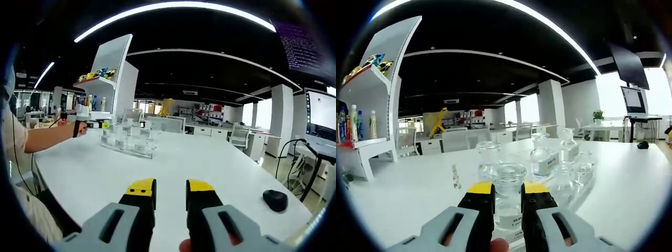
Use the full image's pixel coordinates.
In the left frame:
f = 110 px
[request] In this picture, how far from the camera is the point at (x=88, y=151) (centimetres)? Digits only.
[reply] 40
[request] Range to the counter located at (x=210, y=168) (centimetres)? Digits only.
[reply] 42
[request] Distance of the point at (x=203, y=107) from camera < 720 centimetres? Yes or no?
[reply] yes
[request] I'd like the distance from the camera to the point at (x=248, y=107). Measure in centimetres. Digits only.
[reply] 495
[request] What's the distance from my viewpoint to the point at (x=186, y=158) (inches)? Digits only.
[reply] 20
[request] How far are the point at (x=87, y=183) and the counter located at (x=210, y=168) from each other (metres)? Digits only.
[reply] 0.44
